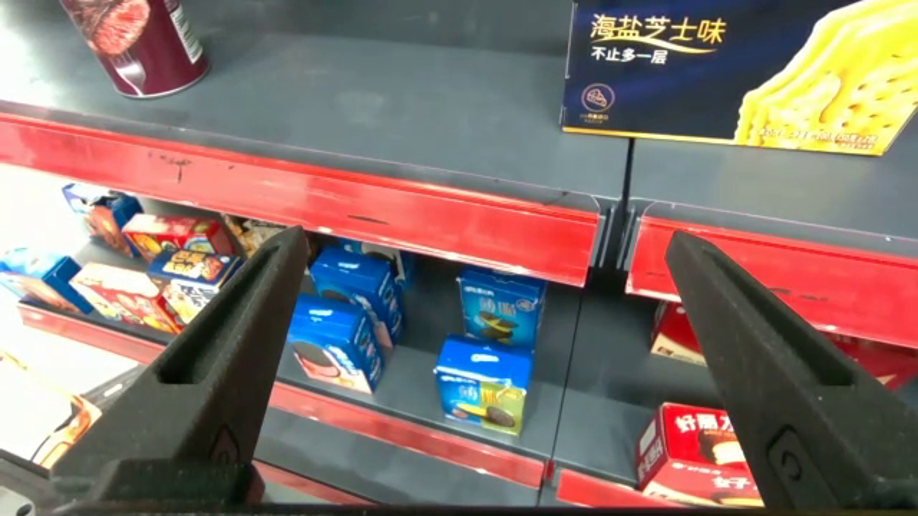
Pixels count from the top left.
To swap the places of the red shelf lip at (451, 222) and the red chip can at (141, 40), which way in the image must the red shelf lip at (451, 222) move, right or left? Left.
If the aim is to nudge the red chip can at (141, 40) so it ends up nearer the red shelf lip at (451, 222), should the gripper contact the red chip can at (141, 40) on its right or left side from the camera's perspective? Left.
